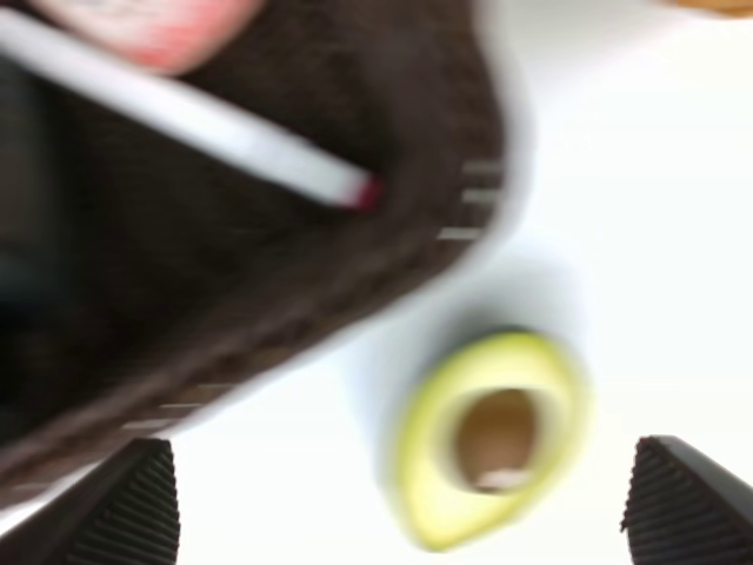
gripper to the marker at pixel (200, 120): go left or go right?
left
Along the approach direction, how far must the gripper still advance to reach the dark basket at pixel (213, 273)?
13.5 cm
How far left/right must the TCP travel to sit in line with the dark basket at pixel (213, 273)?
left: 6.4 cm
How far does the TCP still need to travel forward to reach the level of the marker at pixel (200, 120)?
14.3 cm
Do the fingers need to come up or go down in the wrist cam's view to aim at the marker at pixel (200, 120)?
up
